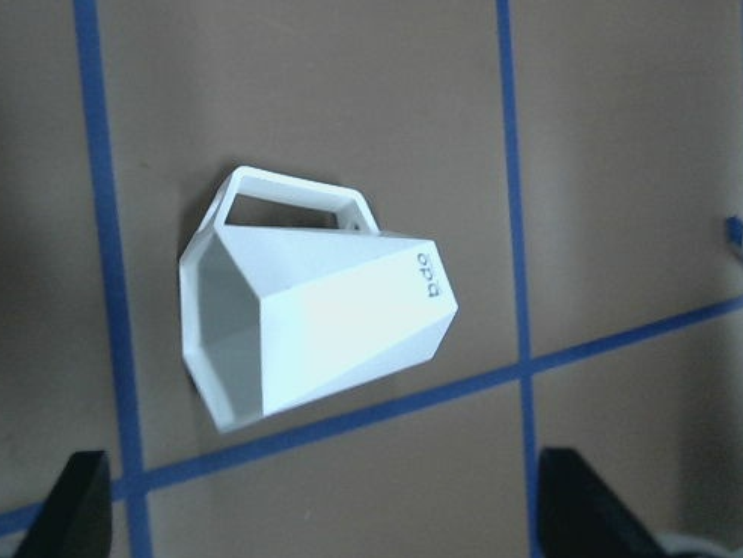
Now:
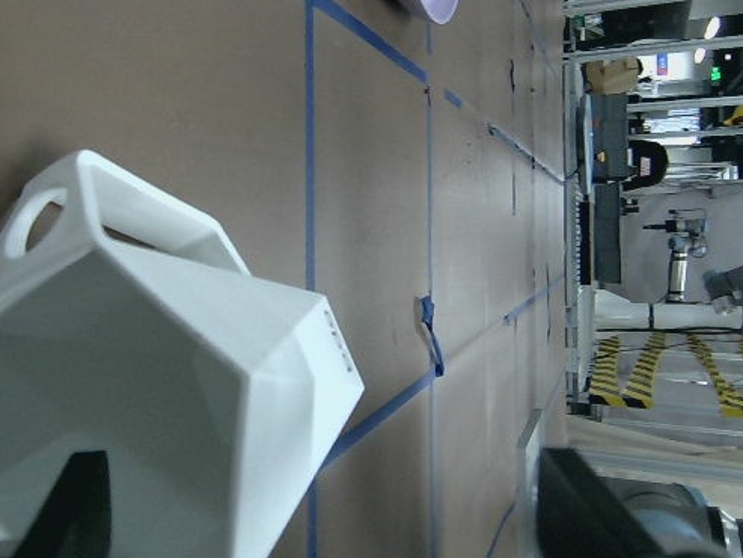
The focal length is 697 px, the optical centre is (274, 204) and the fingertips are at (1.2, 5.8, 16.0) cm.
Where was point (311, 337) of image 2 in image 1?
[378, 273]
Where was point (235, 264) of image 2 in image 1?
[365, 222]
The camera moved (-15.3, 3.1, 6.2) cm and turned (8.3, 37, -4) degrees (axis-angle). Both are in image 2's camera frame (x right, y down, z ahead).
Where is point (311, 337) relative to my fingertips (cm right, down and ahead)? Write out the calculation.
Match in image 1: (378, 273)
Lens distortion: small
Without the rotation = (378, 273) rotated by (-8.3, -37, 4) degrees = (-120, 387)
Parallax in x = -120 - 311 = -431 px
Pixels from centre = -120 - 274 = -394 px
Depth = (focal length × move right - pixels from centre × move ahead) / parallax = (697 × (-15.3) - (-394) × 6.2) / (-431) = (-10664.1 - (-2442.8)) / (-431) = -8221.3 / (-431) = 19.1 cm
Right of the camera = (x - centre x) × depth / focal length = (311 - 274) × 19.1 / 697 = 1.0 cm
Down from the camera = (y - centre y) × depth / focal length = (337 - 204) × 19.1 / 697 = 3.6 cm
Offset = (right, down, depth) - fingertips = (1.0, 3.6, 19.1) - (1.2, 5.8, 16.0) = (-0.2, -2.2, 3.1) cm
Would closing now pinch that exact spot? no
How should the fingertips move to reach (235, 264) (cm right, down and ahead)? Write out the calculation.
Match in image 1: (365, 222)
Lens distortion: small
Without the rotation = (365, 222) rotated by (-8.3, -37, 4) degrees = (-130, 327)
Parallax in x = -130 - 235 = -365 px
Pixels from centre = -130 - 274 = -404 px
Depth = (focal length × move right - pixels from centre × move ahead) / parallax = (697 × (-15.3) - (-404) × 6.2) / (-365) = (-10664.1 - (-2504.8)) / (-365) = -8159.3 / (-365) = 22.4 cm
Right of the camera = (x - centre x) × depth / focal length = (235 - 274) × 22.4 / 697 = -1.3 cm
Down from the camera = (y - centre y) × depth / focal length = (264 - 204) × 22.4 / 697 = 1.9 cm
Offset = (right, down, depth) - fingertips = (-1.3, 1.9, 22.4) - (1.2, 5.8, 16.0) = (-2.5, -3.9, 6.4) cm
Would closing now pinch that exact spot? no
